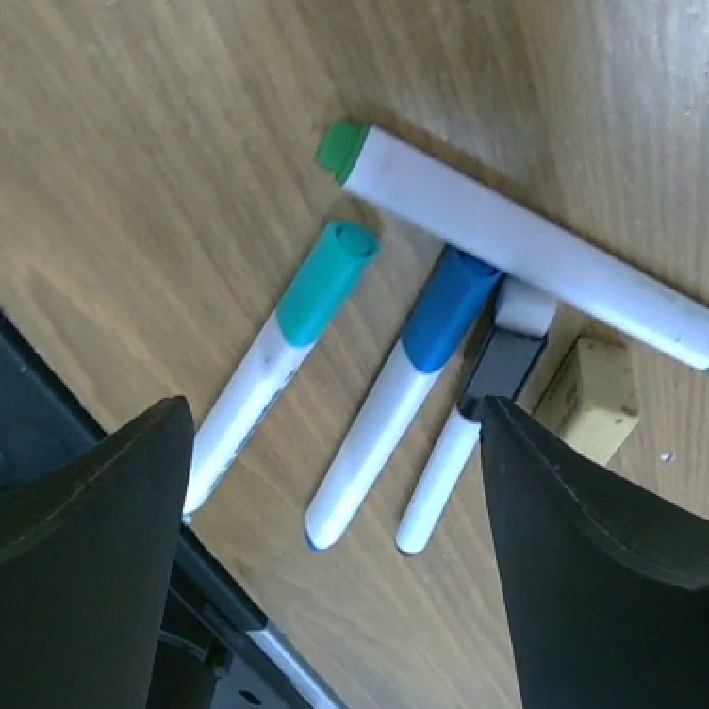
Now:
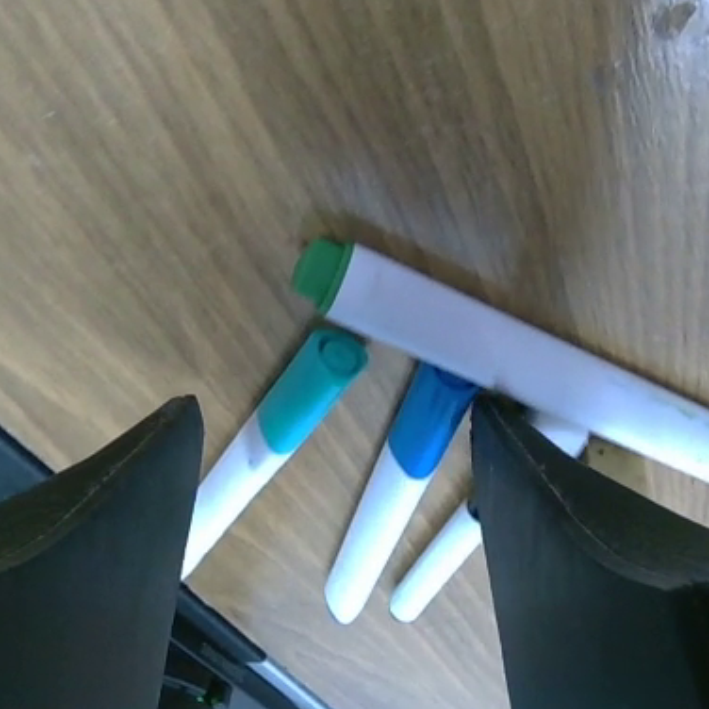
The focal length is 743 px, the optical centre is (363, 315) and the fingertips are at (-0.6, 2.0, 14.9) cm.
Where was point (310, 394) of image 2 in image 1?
[327, 281]
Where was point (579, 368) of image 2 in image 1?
[569, 246]
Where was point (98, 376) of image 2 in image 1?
[128, 282]
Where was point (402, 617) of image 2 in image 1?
[403, 550]
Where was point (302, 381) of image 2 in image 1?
[319, 272]
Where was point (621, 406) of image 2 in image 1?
[607, 284]
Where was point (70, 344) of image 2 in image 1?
[105, 247]
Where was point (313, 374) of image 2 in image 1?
[330, 260]
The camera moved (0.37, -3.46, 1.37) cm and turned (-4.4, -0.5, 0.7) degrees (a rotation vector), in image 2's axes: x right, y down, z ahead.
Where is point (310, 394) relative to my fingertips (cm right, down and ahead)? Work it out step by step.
In image 1: (327, 281)
Lens distortion: small
With the camera's turn undone = (327, 281) rotated by (4.4, 0.5, -0.7) degrees = (333, 224)
Disparity in y = 224 - 394 = -170 px
Pixels from centre = 224 - 315 = -91 px
Depth = (focal length * move down - pixels from centre * move ahead) / disparity = (743 * (-3.46) - (-91) * 1.37) / (-170) = (-2570.78 - (-124.67)) / (-170) = -2446.11 / (-170) = 14.4 cm
Right of the camera = (x - centre x) * depth / focal length = (310 - 363) * 14.4 / 743 = -1.0 cm
Down from the camera = (y - centre y) * depth / focal length = (394 - 315) * 14.4 / 743 = 1.5 cm
From the fingertips = (right, down, depth) - fingertips = (-1.0, 1.5, 14.4) - (-0.6, 2.0, 14.9) = (-0.4, -0.5, -0.5) cm
Between the fingers? yes
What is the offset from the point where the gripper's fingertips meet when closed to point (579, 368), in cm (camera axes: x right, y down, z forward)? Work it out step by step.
In image 1: (569, 246)
Lens distortion: small
With the camera's turn undone = (569, 246) rotated by (4.4, 0.5, -0.7) degrees = (577, 185)
Disparity in y = 185 - 368 = -183 px
Pixels from centre = 185 - 315 = -130 px
Depth = (focal length * move down - pixels from centre * move ahead) / disparity = (743 * (-3.46) - (-130) * 1.37) / (-183) = (-2570.78 - (-178.1)) / (-183) = -2392.68 / (-183) = 13.1 cm
Right of the camera = (x - centre x) * depth / focal length = (579 - 363) * 13.1 / 743 = 3.8 cm
Down from the camera = (y - centre y) * depth / focal length = (368 - 315) * 13.1 / 743 = 0.9 cm
From the fingertips = (right, down, depth) - fingertips = (3.8, 0.9, 13.1) - (-0.6, 2.0, 14.9) = (4.4, -1.1, -1.8) cm
Between the fingers? no
